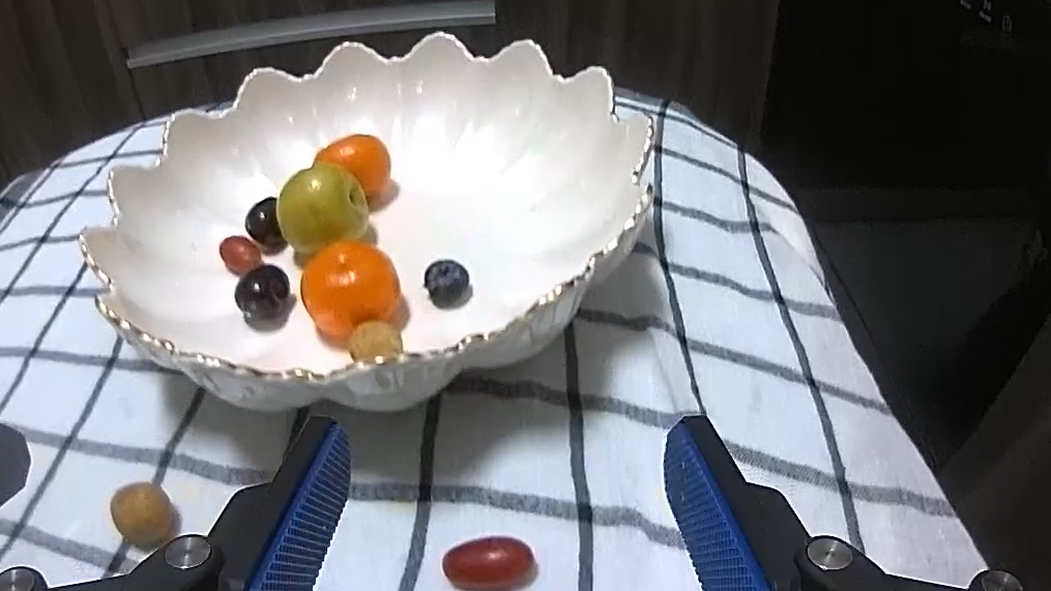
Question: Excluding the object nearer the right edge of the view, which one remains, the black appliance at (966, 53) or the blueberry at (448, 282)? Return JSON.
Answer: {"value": "the blueberry"}

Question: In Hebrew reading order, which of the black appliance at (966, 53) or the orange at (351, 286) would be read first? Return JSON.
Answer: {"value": "the black appliance"}

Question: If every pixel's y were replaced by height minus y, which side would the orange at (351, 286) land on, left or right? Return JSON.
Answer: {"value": "left"}

